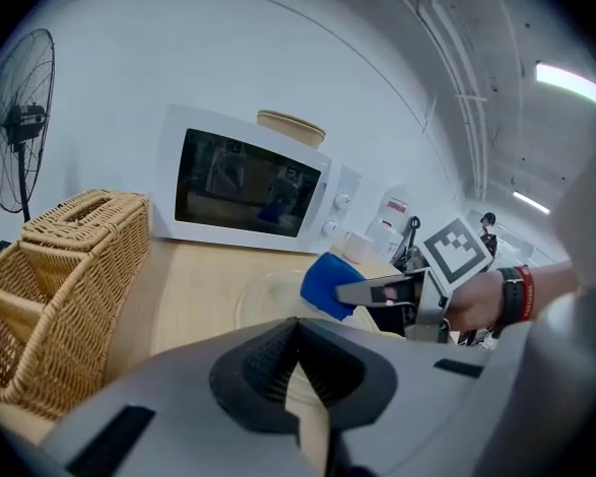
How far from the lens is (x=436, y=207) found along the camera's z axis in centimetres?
222.0

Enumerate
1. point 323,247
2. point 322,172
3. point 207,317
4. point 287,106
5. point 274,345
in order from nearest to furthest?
point 274,345 → point 207,317 → point 322,172 → point 323,247 → point 287,106

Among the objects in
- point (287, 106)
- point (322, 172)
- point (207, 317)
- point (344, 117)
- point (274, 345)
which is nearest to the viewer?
point (274, 345)

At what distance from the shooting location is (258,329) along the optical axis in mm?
87

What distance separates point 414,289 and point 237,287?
0.829 ft

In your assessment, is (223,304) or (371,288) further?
(223,304)

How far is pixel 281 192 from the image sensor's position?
0.315 m

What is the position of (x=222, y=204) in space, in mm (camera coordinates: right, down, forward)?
(-146, -67, 277)

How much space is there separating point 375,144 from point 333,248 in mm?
1204

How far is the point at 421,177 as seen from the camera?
1658 mm

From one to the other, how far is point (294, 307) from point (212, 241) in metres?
0.214

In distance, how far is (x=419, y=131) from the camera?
131.0 centimetres

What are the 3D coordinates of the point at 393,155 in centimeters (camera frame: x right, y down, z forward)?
(97.0, -84.6, 131.6)

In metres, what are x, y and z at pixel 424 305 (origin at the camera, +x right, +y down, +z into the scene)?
(0.126, 0.067, 0.120)

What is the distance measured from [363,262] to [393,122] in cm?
150.7

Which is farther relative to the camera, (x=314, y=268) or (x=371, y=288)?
(x=314, y=268)

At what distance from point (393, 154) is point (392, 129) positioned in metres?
0.253

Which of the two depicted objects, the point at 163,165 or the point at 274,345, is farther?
the point at 163,165

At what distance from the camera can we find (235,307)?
203 mm

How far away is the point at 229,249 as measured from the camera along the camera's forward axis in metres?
0.331

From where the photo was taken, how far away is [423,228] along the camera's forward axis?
92.44 inches

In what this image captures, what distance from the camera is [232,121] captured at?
21.2cm

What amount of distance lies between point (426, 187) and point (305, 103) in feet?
6.865
